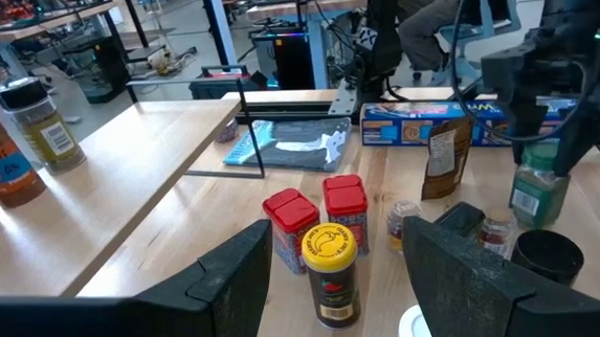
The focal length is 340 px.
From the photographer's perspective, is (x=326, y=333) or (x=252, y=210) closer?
(x=326, y=333)

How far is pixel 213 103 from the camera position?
512 millimetres

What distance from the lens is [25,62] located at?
3457 mm

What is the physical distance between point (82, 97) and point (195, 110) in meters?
4.019

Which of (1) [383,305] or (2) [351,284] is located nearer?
(2) [351,284]

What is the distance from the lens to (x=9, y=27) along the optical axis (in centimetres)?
296.9

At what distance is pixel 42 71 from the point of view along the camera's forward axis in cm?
380.6

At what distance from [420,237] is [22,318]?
3.25 inches

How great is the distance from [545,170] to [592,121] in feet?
0.214

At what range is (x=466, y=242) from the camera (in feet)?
0.274

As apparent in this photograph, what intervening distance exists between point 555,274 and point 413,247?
8.83 inches

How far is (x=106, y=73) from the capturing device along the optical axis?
3.581 metres

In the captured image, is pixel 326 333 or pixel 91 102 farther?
pixel 91 102

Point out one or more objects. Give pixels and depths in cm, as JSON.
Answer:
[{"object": "yellow-lidded jar", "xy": [330, 273], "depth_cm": 29.2}]

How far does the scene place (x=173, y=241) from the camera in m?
0.493

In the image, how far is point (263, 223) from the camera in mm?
101

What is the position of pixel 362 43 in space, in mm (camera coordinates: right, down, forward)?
(112, -223, 606)

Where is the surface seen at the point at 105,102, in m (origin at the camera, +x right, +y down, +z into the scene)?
(-2.048, -0.699, 3.568)
